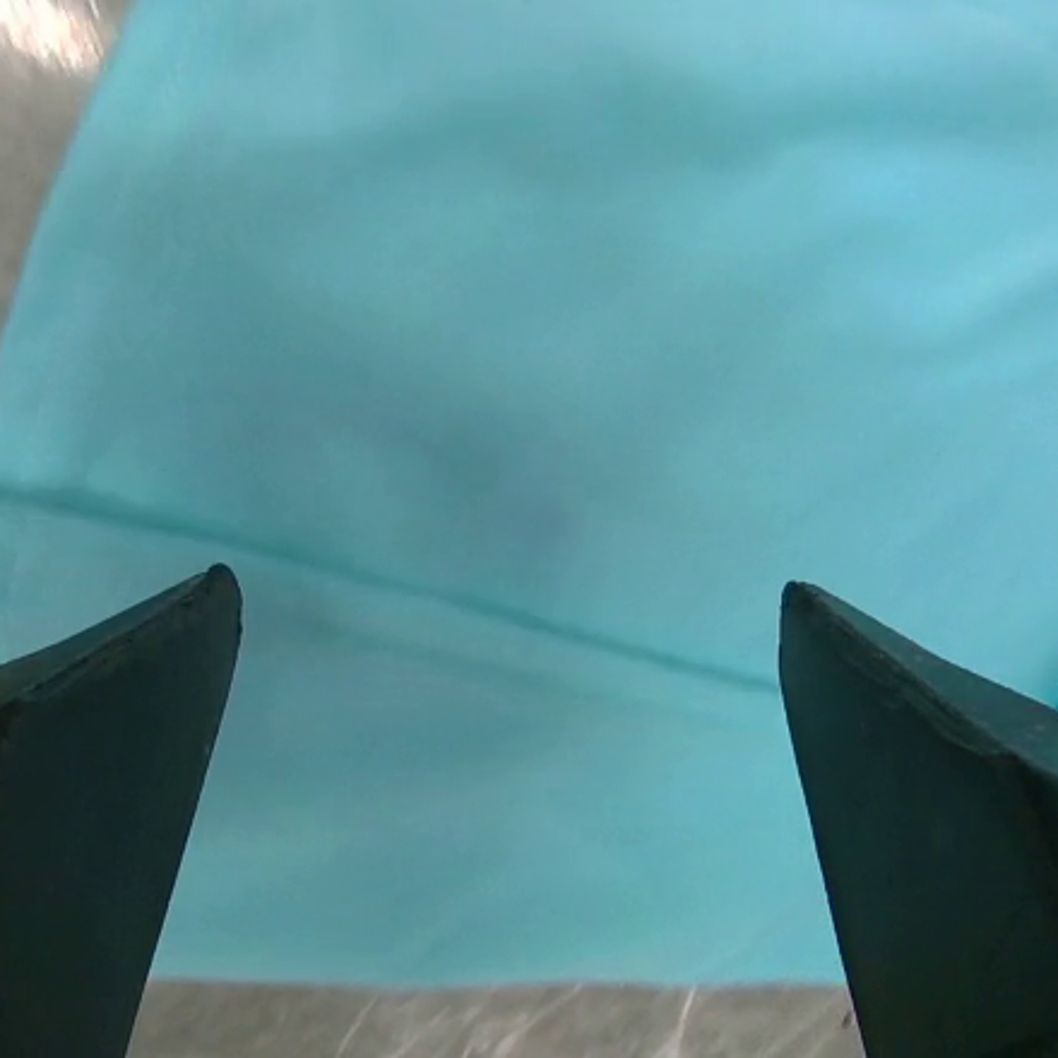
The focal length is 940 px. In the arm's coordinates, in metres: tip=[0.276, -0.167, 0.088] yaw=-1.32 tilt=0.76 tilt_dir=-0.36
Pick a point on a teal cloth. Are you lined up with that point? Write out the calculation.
Teal cloth: at (527, 282)
Spot straight below the gripper: (357, 480)
Gap right in the picture: about 0.042 m
Gap up in the picture: about 0.043 m
Picture right, in the arm's axes = (cos(yaw), sin(yaw)) = (cos(-1.32), sin(-1.32)) = (0.248, -0.969)
Picture up, in the arm's axes = (-sin(yaw), cos(yaw)) = (0.969, 0.248)
Move = gap right * picture right + gap up * picture up = 0.042 * (0.248, -0.969) + 0.043 * (0.969, 0.248) = (0.052, -0.030) m
Target = tip + move = (0.276, -0.167) + (0.052, -0.030) = (0.328, -0.197) m
Length of the move = sqrt(0.052^2 + (-0.030)^2) = 0.060 m
Lined up (within 0.02 m)? 0.060 >= 0.02, so no
